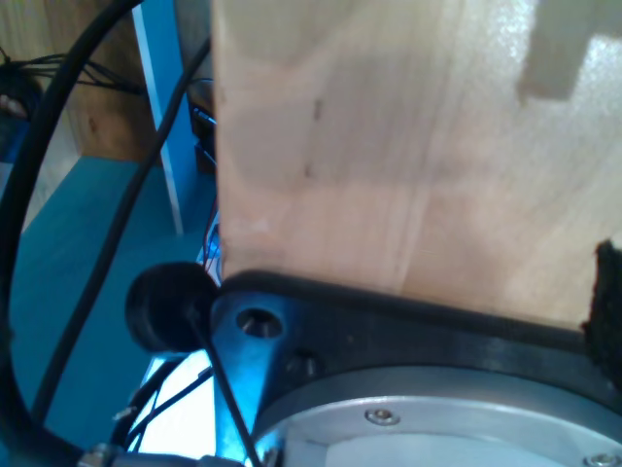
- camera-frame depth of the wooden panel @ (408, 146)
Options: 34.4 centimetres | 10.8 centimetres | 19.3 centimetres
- 10.8 centimetres
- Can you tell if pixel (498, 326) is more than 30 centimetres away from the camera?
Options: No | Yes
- No
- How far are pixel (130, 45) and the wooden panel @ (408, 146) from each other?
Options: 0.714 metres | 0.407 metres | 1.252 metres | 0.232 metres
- 1.252 metres
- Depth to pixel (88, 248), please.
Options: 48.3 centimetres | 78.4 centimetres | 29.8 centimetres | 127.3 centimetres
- 127.3 centimetres
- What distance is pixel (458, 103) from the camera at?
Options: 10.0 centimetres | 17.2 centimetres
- 10.0 centimetres
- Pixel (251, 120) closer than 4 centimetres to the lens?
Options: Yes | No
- No
